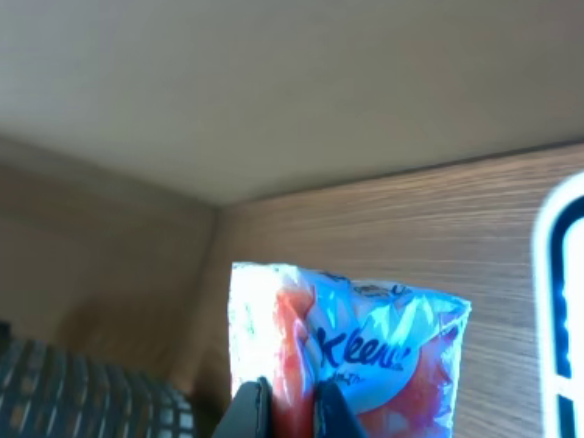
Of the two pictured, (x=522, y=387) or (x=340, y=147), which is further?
(x=340, y=147)

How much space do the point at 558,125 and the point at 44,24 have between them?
0.30m

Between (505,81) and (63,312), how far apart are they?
76.6cm

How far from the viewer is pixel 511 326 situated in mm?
258

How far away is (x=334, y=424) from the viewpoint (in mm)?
74

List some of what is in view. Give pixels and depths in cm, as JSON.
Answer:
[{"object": "scanner", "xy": [552, 278], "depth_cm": 15.2}, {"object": "packet", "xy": [376, 354], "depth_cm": 9.8}]

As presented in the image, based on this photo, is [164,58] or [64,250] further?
[64,250]

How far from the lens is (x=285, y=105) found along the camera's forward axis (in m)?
0.33

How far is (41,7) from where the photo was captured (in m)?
0.29

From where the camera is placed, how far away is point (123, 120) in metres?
0.49

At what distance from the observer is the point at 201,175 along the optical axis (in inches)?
25.22

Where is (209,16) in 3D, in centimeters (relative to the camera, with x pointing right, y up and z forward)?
(-4.1, 10.0, 24.9)

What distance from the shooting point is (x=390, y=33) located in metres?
0.22

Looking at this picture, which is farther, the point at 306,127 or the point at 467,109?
the point at 306,127

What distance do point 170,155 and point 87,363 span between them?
0.809 ft

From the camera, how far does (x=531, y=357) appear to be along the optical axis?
9.57 inches

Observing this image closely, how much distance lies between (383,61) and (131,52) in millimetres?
167

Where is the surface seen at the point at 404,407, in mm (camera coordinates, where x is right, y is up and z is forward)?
(22, -37, 99)
